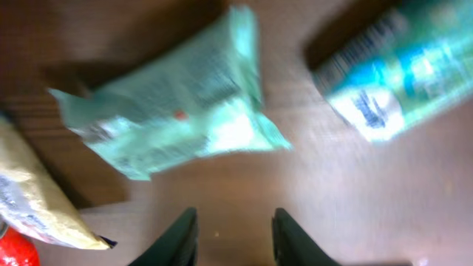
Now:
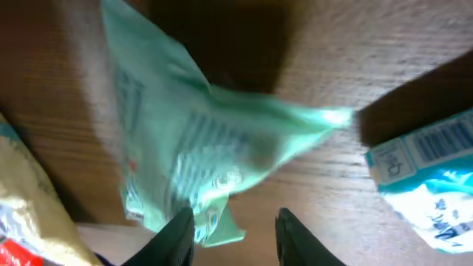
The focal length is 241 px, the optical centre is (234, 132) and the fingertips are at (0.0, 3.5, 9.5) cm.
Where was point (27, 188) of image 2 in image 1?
[28, 163]
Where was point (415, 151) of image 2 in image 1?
[342, 60]
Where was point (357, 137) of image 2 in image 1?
[303, 64]
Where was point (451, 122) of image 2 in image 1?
[360, 35]
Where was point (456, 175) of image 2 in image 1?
[367, 68]
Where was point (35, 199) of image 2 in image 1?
[37, 174]
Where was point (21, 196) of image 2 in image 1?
[26, 169]
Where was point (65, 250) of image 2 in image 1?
[70, 224]
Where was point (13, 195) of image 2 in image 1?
[19, 167]
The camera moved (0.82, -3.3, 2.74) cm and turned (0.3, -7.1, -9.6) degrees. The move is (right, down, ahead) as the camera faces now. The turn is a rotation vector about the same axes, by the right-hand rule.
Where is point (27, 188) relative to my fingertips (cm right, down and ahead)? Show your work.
Match in image 1: (28, 163)
Lens distortion: small
Corrected for the turn = (28, 163) rotated by (-0.3, 7.1, 9.6) degrees = (73, 132)
Shift in y = 132 − 188 = -56 px
Pixels from centre = 132 − 132 = 0 px
Depth = (focal length × move down − pixels from centre × move ahead) / shift = (241 × (-3.3) − 0 × 2.74) / (-56) = (-795.3 − 0) / (-56) = -795.3 / (-56) = 14.2 cm
Right of the camera ≈ -12.4 cm
Down from the camera ≈ 3.4 cm
From the fingertips = (right, down, depth) − fingertips = (-12.4, 3.4, 14.2) − (0.0, 3.5, 9.5) = (-12.4, -0.1, 4.7) cm
Is that point where the fingertips would close? no
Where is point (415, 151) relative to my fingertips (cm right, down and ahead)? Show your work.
Match in image 1: (342, 60)
Lens distortion: small
Corrected for the turn = (342, 60) rotated by (-0.3, 7.1, 9.6) degrees = (391, 79)
Shift in y = 79 − 151 = -72 px
Pixels from centre = 79 − 132 = -53 px
Depth = (focal length × move down − pixels from centre × move ahead) / shift = (241 × (-3.3) − (-53) × 2.74) / (-72) = (-795.3 − (-145.22)) / (-72) = -650.08 / (-72) = 9.0 cm
Right of the camera = (x − centre x) × depth / focal length = (415 − 234) × 9.0 / 241 = 6.8 cm
Down from the camera = (y − centre y) × depth / focal length = (151 − 132) × 9.0 / 241 = 0.7 cm
From the fingertips = (right, down, depth) − fingertips = (6.8, 0.7, 9.0) − (0.0, 3.5, 9.5) = (6.8, -2.8, -0.5) cm
Is that point where the fingertips would close? no
